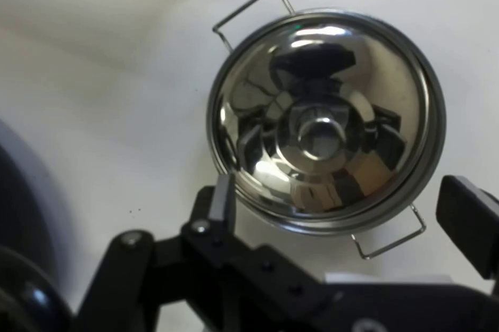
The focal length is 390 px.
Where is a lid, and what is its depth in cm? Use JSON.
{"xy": [319, 104], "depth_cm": 17.0}
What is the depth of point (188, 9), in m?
0.196
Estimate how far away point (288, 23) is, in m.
0.163
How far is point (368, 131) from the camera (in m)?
0.169
